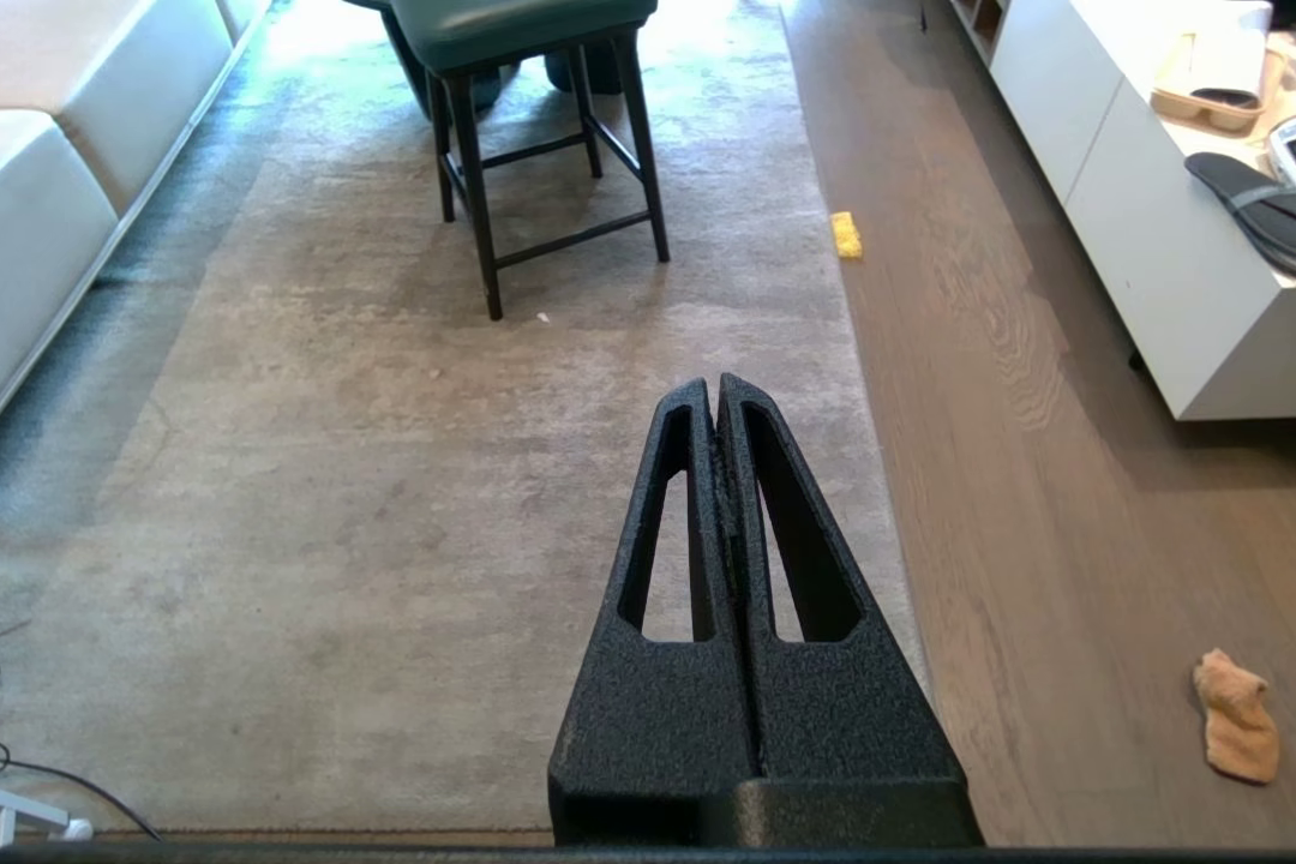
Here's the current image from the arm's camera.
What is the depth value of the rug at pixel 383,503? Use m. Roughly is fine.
Roughly 1.38 m.
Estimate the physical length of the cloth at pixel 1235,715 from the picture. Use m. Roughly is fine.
Looks like 0.17 m.
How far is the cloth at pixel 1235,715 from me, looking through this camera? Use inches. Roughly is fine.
It's 42 in away.
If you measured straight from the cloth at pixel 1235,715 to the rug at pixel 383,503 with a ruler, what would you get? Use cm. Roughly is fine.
About 135 cm.
